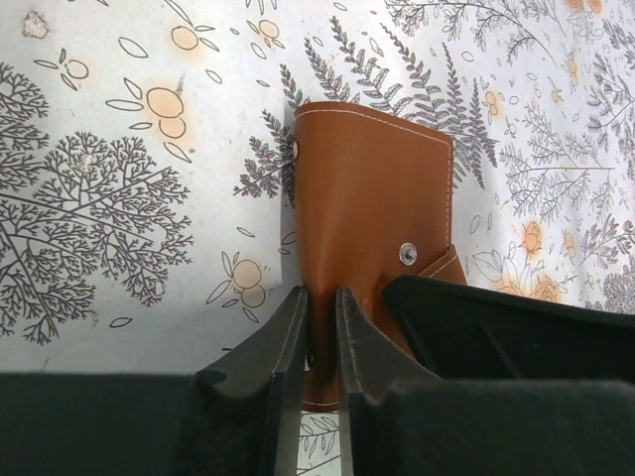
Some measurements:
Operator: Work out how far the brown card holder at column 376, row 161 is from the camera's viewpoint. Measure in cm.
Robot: 15.6 centimeters or so.
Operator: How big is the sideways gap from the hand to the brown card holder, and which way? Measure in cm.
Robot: 2.0 centimeters right, roughly.
